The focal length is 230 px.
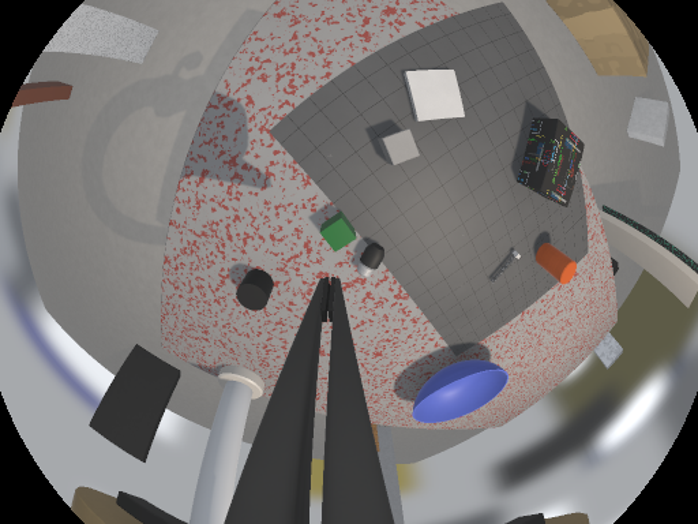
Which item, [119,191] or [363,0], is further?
[119,191]

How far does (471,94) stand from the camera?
0.548ft

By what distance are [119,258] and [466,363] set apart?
217.3cm

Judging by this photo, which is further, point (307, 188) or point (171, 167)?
point (171, 167)

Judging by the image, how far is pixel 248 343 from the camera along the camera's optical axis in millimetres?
315

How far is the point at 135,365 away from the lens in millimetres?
1479

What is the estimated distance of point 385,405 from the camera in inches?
16.71

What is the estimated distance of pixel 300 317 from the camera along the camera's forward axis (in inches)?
11.43

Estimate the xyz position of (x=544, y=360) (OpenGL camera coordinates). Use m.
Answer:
(0.519, -0.262, -0.419)

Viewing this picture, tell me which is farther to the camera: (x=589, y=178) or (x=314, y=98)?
(x=589, y=178)

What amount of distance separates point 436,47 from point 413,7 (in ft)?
0.172

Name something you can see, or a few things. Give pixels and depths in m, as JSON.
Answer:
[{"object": "cylinder", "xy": [556, 262], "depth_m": 0.217}, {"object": "box", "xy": [551, 160], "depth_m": 0.156}, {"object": "bolt", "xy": [506, 264], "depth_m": 0.255}, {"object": "block", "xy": [398, 146], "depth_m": 0.174}, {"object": "cube", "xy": [338, 231], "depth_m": 0.210}, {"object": "cap", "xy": [255, 289], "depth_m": 0.230}]

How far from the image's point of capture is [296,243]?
241mm

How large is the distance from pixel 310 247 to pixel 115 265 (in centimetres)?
209.7

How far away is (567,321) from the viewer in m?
0.349

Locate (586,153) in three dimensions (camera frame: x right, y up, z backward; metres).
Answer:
(1.739, 0.792, -0.904)

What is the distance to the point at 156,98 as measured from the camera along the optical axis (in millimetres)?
727

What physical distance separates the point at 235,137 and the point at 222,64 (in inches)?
43.79
